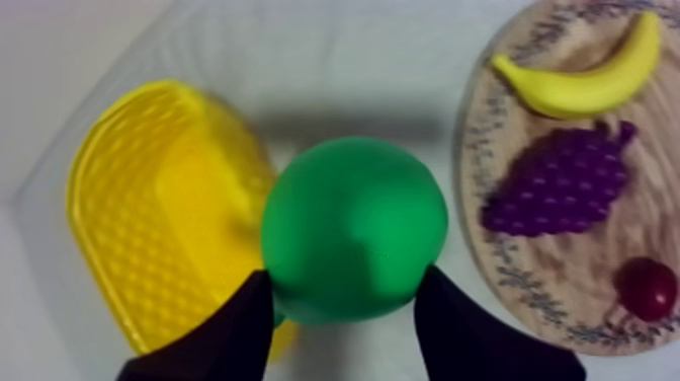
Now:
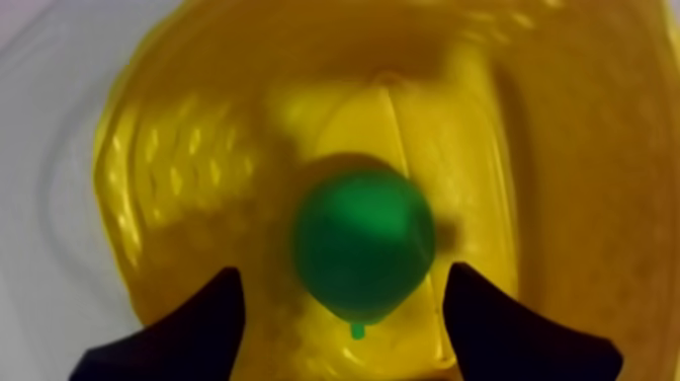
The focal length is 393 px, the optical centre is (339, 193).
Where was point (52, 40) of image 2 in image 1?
[53, 163]
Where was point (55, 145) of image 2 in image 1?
[68, 224]
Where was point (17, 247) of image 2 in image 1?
[56, 298]
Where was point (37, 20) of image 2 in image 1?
[42, 153]
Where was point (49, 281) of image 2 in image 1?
[78, 313]
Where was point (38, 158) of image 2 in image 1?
[60, 235]
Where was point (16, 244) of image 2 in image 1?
[55, 296]
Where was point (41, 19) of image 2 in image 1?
[44, 152]
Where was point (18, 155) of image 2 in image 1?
[48, 237]
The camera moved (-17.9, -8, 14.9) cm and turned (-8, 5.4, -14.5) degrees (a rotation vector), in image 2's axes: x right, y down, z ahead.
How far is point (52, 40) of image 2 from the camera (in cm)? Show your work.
Same point in image 1: (53, 163)
Lens distortion: too large to triangulate
Depth by eye: about 25.5 cm
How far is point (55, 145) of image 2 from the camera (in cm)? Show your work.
Same point in image 1: (68, 224)
Lens distortion: too large to triangulate
Depth by eye: about 27.2 cm
